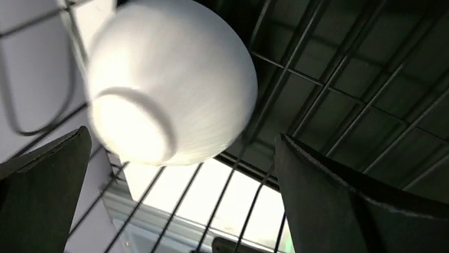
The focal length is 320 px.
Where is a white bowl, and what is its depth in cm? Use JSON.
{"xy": [173, 83], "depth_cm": 17.2}
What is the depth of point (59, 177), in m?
0.113
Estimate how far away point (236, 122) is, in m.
0.194
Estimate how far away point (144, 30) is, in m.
0.178
